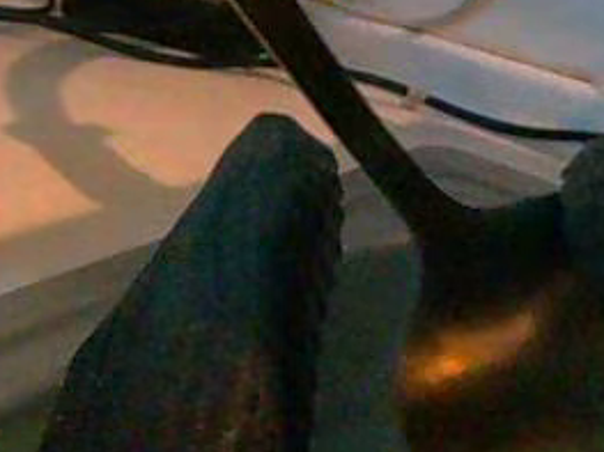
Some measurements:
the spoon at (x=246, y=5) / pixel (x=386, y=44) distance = 42 centimetres
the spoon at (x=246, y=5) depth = 9 centimetres
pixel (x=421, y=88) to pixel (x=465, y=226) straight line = 39 centimetres
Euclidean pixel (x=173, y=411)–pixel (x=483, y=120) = 42 centimetres
